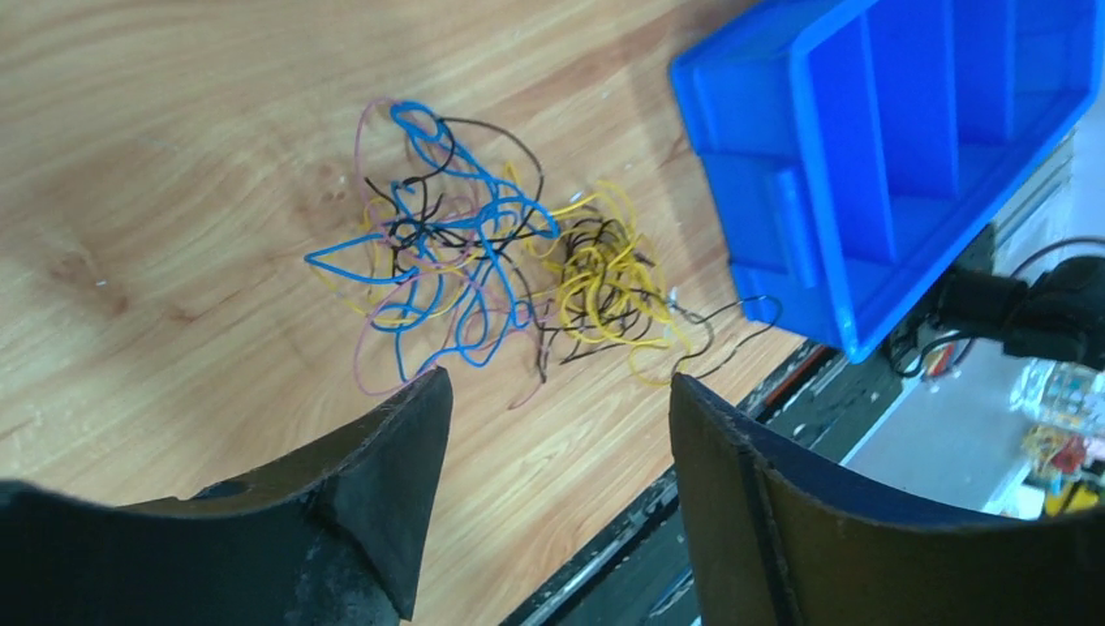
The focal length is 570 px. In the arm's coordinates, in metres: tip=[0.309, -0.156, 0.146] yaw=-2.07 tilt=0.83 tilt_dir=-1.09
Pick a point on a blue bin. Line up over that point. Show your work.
Blue bin: at (931, 127)
Where the gripper would land: (404, 294)
Offset right in the image ~ 0.359 m
Offset up in the image ~ 0.096 m
Image right, in the arm's axes = (cos(yaw), sin(yaw)) = (cos(-2.07), sin(-2.07)) = (-0.479, -0.878)
Image up, in the arm's axes = (-sin(yaw), cos(yaw)) = (0.878, -0.479)
Move = offset right * image right + offset up * image up = 0.359 * (-0.479, -0.878) + 0.096 * (0.878, -0.479) = (-0.088, -0.361) m
New position = tip + move = (0.309, -0.156) + (-0.088, -0.361) = (0.221, -0.517) m
Distance to move = sqrt((-0.088)**2 + (-0.361)**2) = 0.372 m
Lined up before moving (within 0.02 m)? 0.372 >= 0.02, so no
